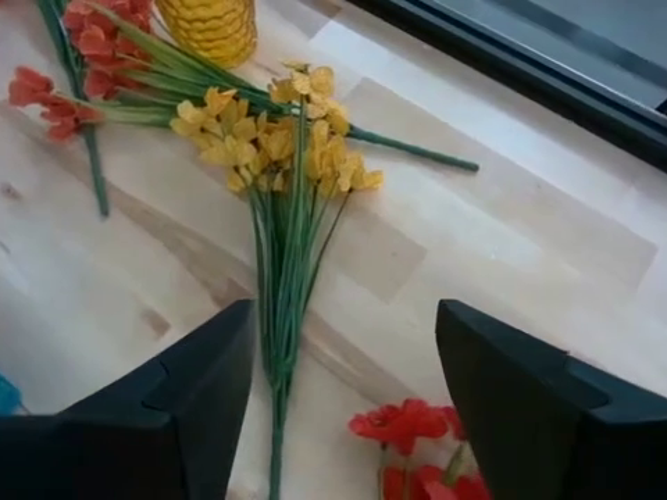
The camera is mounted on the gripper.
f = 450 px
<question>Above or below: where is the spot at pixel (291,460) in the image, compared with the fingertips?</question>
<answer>In the image, the spot at pixel (291,460) is below the fingertips.</answer>
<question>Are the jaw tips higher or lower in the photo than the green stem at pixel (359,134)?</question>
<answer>In the photo, the jaw tips appear lower than the green stem at pixel (359,134).</answer>
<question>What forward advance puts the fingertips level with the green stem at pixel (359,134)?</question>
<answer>Roughly 21.9 cm.</answer>
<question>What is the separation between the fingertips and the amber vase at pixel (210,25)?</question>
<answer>It measures 26.2 cm.</answer>
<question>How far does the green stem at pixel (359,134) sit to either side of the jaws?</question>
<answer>2.0 cm to the right, approximately.</answer>
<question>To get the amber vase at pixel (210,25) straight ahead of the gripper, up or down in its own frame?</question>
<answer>Shift up.</answer>
